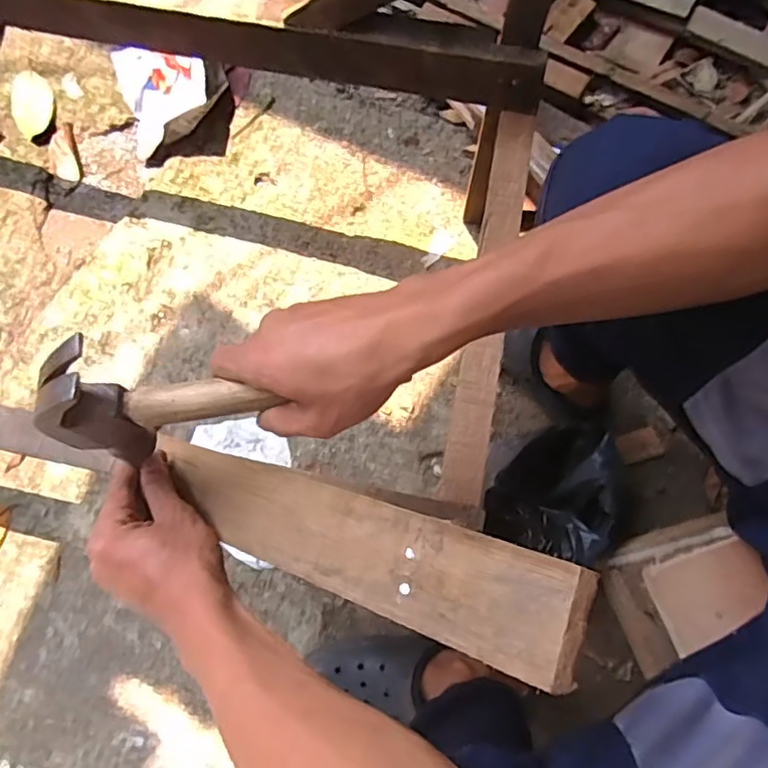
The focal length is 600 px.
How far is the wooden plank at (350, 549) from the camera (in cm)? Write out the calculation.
Edges: (157, 446), (593, 600)
Actual size ≈ 28.5 cm
Apparent size = √((593 − 157)² + (600 − 446)²) = 462 px
Depth = focal length × actual size / apparent size = 600 × 28.5 / 462 = 37.0 cm
